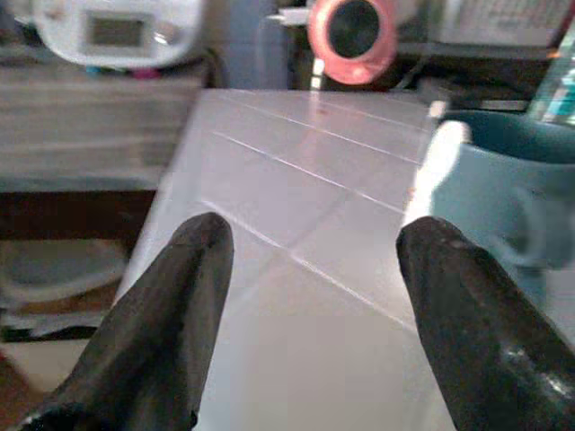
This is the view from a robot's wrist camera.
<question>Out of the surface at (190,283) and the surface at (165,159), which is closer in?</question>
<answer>Looking at the surface at (190,283) and the surface at (165,159), the camera sits closer to the surface at (190,283).</answer>
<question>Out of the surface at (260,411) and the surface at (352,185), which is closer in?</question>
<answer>Looking at the surface at (260,411) and the surface at (352,185), the camera sits closer to the surface at (260,411).</answer>
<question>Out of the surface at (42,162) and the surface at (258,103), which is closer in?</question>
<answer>Looking at the surface at (42,162) and the surface at (258,103), the camera sits closer to the surface at (42,162).</answer>
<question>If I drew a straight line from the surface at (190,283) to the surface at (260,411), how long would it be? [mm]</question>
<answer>In the real scene, the surface at (190,283) and the surface at (260,411) are separated by 105mm, point to point.</answer>
